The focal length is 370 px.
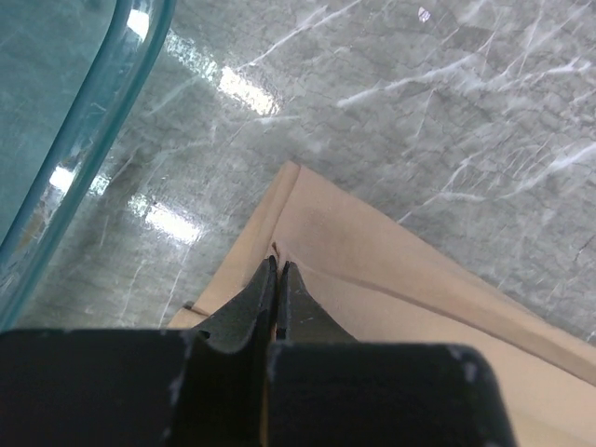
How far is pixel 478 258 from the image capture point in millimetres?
236

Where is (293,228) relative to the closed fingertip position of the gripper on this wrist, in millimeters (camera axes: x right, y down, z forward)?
(4, -16, 65)

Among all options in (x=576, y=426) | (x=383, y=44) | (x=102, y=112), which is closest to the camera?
(x=102, y=112)

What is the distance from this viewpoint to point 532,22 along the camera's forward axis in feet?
0.669

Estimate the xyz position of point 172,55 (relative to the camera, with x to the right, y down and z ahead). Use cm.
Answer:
(-6.4, -8.8, 18.7)

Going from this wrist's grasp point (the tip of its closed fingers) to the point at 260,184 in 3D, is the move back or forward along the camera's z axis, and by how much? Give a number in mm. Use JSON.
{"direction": "forward", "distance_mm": 59}

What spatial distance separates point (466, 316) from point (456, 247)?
49 mm

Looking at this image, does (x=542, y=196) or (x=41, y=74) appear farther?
(x=542, y=196)

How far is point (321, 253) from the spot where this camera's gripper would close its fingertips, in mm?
74

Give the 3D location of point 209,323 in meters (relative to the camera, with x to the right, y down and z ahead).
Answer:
(-0.020, 0.023, 0.084)

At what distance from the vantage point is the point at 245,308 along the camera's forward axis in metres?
0.094

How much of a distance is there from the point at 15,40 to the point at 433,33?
0.707ft

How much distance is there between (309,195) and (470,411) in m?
0.186

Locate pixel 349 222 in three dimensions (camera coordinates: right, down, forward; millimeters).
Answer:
(32, -2, 218)

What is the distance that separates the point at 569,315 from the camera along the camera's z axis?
10.04 inches

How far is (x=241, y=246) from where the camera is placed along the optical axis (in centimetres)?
21.5

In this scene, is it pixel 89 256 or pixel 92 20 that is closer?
pixel 92 20

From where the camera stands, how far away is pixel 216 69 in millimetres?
191

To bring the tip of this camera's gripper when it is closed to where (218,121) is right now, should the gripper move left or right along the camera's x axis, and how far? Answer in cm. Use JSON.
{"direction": "left", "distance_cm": 3.7}

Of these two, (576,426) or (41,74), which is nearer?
(41,74)

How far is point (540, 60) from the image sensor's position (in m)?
0.210

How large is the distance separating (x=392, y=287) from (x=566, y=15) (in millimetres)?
185

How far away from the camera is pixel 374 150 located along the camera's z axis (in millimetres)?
211

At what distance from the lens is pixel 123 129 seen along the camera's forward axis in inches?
7.61

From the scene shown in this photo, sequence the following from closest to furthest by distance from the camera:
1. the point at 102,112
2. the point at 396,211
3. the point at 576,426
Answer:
the point at 102,112, the point at 396,211, the point at 576,426

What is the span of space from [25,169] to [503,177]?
0.275 m

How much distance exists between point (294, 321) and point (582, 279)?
0.258 m
